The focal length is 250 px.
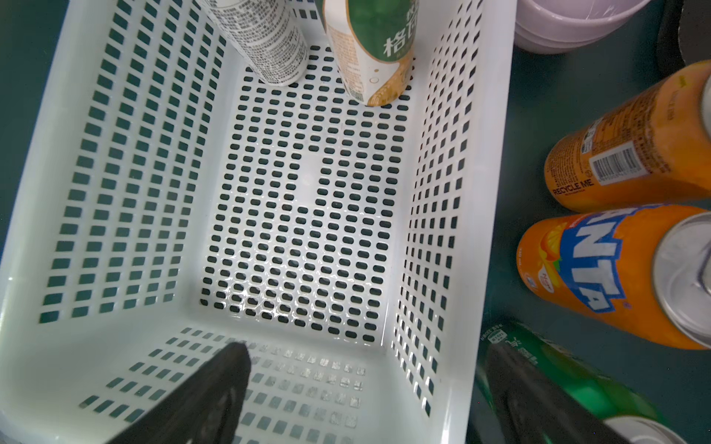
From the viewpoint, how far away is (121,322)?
19.4 centimetres

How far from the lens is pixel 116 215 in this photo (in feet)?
0.603

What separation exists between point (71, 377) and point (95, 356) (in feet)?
0.050

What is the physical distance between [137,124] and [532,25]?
0.313 metres

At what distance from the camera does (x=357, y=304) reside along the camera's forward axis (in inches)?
9.01

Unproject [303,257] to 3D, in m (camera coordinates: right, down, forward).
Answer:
(-0.055, 0.035, 0.238)

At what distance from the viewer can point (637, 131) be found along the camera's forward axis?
0.461ft

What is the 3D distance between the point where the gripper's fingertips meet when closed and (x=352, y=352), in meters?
0.141

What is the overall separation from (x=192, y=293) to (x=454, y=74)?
289mm

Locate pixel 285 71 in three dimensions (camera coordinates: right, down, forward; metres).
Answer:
(-0.069, -0.124, 0.227)

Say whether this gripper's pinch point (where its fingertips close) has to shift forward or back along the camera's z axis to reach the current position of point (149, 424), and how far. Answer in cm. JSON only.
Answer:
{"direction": "back", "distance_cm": 3.6}

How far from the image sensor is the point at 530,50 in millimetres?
224

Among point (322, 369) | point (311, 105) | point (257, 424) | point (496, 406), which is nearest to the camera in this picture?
point (496, 406)

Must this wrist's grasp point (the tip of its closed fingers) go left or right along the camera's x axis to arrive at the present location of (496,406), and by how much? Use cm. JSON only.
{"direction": "right", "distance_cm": 4.7}

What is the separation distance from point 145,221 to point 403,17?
23.7cm

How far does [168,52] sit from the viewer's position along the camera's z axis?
0.200 meters

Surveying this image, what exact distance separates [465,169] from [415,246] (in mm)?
74

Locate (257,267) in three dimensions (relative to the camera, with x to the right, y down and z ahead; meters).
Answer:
(-0.101, 0.045, 0.243)

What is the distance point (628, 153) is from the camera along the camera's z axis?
0.147 meters

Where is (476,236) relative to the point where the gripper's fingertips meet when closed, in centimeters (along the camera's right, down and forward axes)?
(5.8, -4.2, 3.2)

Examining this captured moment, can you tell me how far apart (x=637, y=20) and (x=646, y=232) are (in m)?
0.254

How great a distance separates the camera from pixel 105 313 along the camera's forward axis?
0.185m

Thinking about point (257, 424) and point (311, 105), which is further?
point (311, 105)

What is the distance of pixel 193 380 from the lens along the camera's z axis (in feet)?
0.240

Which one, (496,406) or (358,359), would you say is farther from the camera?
(358,359)

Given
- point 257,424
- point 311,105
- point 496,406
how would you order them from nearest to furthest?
point 496,406 < point 257,424 < point 311,105

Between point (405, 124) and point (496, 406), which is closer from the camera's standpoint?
point (496, 406)
